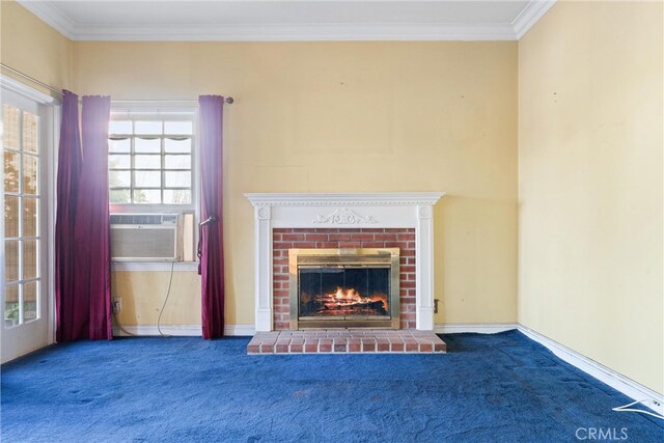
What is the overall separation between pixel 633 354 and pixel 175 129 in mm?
3652

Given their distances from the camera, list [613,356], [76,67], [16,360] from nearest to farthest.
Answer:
[613,356] < [16,360] < [76,67]

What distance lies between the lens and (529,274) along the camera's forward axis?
119 inches

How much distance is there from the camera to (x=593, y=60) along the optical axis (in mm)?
2303

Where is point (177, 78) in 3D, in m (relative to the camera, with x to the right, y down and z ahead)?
(-1.34, -1.25, 3.17)

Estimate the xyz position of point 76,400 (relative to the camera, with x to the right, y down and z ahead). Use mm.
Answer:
(-1440, 1010, 2051)

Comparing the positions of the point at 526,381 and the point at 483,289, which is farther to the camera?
the point at 483,289

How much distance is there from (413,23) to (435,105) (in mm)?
708

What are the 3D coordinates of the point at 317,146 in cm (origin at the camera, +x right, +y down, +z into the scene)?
(-12, -65, 318)

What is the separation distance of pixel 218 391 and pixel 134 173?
6.84 ft

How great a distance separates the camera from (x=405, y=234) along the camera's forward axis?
3.13m

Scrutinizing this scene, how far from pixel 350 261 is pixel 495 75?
2067mm

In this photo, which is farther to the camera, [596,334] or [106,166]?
[106,166]

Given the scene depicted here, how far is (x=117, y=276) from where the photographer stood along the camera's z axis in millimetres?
3174

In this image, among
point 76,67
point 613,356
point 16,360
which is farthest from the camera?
point 76,67

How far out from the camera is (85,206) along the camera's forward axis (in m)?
3.05

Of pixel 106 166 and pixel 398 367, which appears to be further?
pixel 106 166

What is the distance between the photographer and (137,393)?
2137 millimetres

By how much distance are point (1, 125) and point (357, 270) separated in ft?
9.28

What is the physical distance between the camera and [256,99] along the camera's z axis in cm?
318

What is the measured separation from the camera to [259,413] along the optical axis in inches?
75.3

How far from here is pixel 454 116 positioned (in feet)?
10.4

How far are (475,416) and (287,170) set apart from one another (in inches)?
88.5
